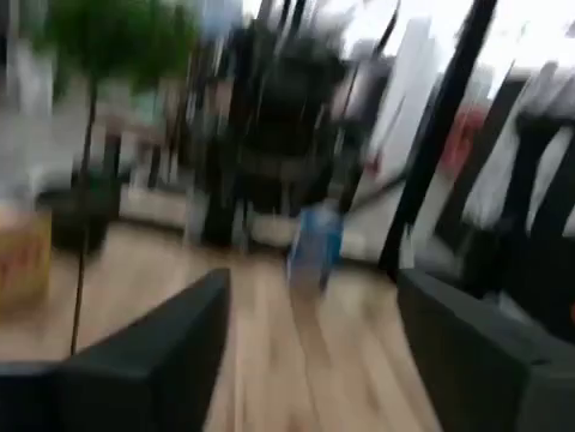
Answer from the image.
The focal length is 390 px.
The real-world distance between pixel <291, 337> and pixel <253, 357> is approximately 7.5 cm.
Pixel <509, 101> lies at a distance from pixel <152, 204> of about 338.3 cm.
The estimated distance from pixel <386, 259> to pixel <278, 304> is 29.5 cm.
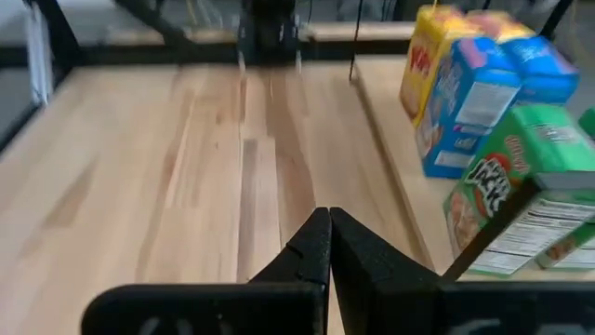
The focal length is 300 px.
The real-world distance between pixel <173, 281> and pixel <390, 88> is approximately 37.6 cm.
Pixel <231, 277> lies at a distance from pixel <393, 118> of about 27.7 cm.
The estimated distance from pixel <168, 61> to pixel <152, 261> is 41.1 cm.
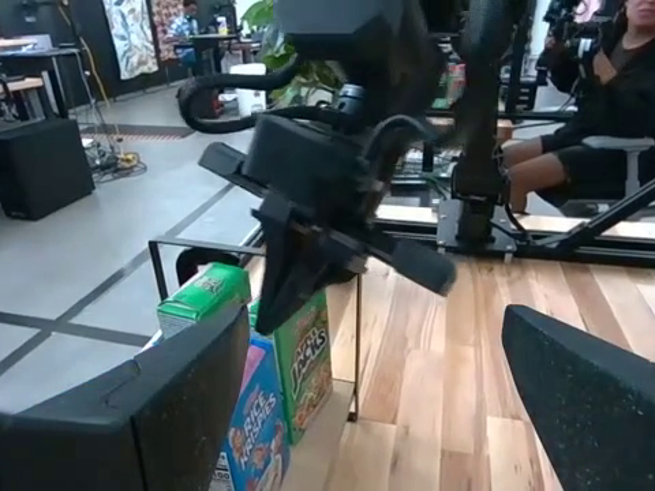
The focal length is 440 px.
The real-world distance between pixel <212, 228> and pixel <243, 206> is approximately 36.4 cm.
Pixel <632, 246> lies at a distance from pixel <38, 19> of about 442.6 cm.
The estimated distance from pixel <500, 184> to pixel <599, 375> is 63.3 cm.
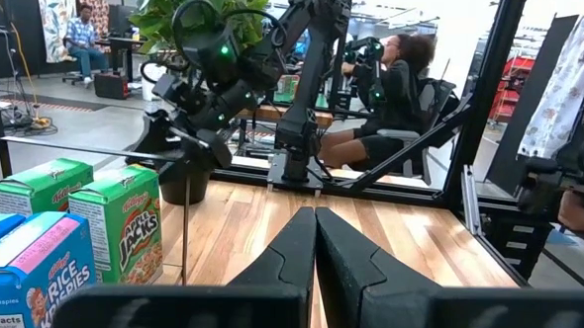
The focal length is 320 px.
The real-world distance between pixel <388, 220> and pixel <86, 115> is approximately 439.0 cm.
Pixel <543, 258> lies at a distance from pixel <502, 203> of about 197.1 cm.
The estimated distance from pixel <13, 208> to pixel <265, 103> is 155.3 cm.
